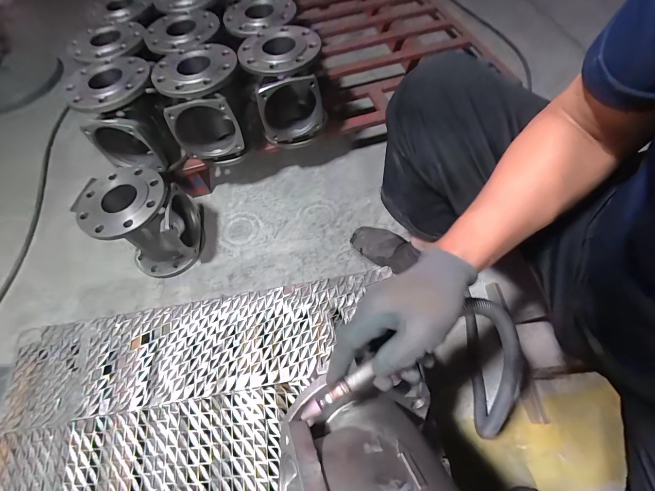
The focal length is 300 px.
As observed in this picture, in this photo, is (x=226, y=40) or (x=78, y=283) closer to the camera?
(x=226, y=40)

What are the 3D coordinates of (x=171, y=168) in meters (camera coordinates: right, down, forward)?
(-0.416, -0.206, 0.815)

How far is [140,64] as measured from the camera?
27.47 inches

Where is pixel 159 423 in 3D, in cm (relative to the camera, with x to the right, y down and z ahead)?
(-26.3, 28.0, 47.7)

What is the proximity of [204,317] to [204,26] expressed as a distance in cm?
74.3

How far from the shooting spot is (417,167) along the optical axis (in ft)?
1.49

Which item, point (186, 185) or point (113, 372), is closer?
point (113, 372)

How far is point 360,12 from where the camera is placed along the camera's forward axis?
4.570ft

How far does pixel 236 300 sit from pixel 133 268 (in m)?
0.45

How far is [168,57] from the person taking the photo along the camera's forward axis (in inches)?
28.47

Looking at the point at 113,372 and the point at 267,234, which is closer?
the point at 113,372

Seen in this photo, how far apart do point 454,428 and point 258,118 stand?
101.0 centimetres

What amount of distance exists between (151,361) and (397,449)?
0.44 m

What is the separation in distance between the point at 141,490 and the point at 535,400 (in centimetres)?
70.6

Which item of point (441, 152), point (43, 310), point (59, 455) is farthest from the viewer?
point (43, 310)

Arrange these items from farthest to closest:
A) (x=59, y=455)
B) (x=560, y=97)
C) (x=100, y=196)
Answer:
1. (x=100, y=196)
2. (x=59, y=455)
3. (x=560, y=97)

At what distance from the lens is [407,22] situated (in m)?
1.26

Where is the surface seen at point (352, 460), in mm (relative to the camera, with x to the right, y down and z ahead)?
(23, 197, 279)

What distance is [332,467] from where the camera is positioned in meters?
0.27

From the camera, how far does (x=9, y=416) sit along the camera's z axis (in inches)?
19.42

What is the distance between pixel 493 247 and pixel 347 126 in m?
0.73

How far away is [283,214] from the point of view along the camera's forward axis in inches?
36.33

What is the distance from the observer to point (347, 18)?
136.8cm
